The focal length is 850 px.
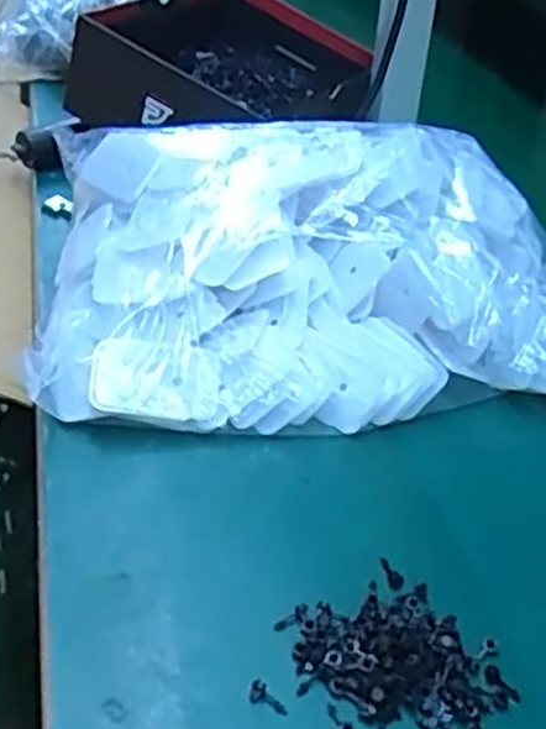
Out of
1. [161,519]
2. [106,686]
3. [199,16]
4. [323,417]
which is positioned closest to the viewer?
[106,686]

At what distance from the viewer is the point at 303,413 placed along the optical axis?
493mm

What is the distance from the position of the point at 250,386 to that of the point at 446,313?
0.431 feet

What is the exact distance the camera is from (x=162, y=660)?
378 mm

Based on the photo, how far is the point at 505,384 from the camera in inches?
20.85

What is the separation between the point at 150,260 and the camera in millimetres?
516

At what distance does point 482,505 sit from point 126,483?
0.192m

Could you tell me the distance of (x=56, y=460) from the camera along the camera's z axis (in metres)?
0.464

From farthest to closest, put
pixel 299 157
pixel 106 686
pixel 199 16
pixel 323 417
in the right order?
pixel 199 16 > pixel 299 157 > pixel 323 417 > pixel 106 686

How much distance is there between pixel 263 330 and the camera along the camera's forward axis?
51.8 centimetres

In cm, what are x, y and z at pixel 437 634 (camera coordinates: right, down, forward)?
(7.4, 11.9, 38.7)

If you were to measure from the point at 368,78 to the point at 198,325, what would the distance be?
39.0 cm

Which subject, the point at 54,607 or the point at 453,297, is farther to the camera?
the point at 453,297

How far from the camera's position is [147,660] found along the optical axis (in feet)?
1.240

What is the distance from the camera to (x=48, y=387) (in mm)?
478

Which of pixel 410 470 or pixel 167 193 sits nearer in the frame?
pixel 410 470

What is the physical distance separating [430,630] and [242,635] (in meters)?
0.084

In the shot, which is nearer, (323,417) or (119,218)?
(323,417)

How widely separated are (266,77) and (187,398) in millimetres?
443

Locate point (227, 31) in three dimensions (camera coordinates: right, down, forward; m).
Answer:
(-0.046, -0.335, 0.828)

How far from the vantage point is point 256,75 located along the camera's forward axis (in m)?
0.808

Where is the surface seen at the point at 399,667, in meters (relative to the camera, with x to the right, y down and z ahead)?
(0.054, 0.128, 0.373)

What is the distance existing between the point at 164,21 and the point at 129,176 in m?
0.263
